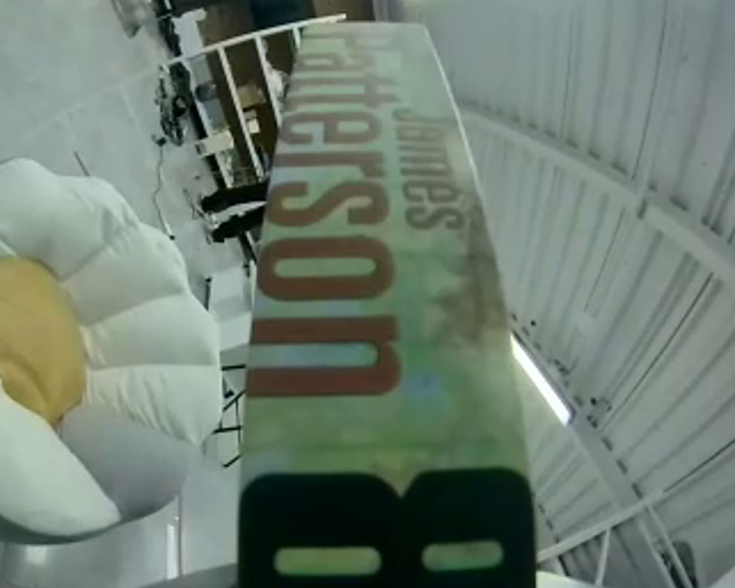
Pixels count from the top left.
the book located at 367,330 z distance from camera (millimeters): 68
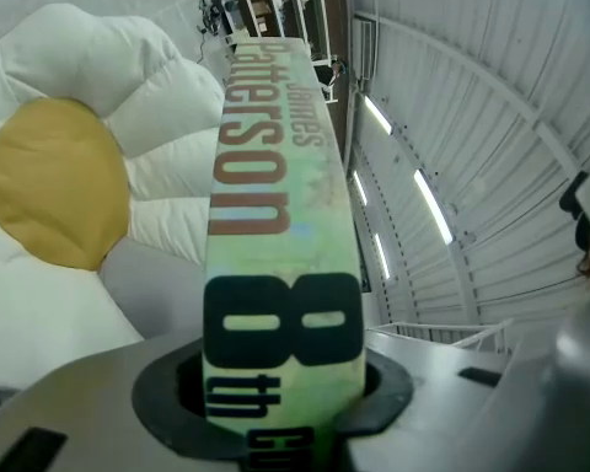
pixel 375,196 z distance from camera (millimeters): 5174
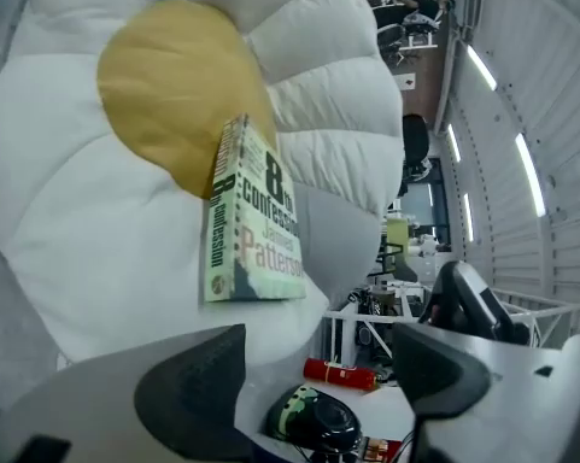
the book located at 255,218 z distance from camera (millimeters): 227
